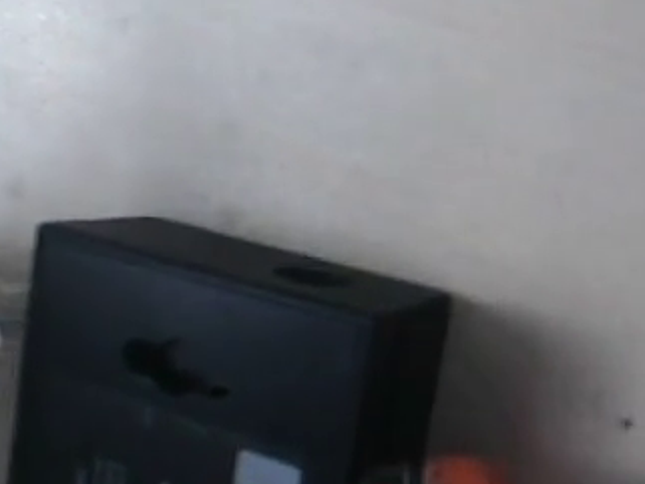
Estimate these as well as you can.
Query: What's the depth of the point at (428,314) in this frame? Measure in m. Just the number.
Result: 0.120
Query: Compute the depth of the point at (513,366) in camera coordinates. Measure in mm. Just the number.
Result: 127
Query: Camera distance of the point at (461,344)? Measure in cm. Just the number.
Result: 13.0
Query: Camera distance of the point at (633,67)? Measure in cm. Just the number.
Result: 11.6
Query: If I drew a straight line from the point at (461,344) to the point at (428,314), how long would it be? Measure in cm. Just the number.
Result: 1.2
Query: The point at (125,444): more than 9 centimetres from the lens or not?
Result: yes
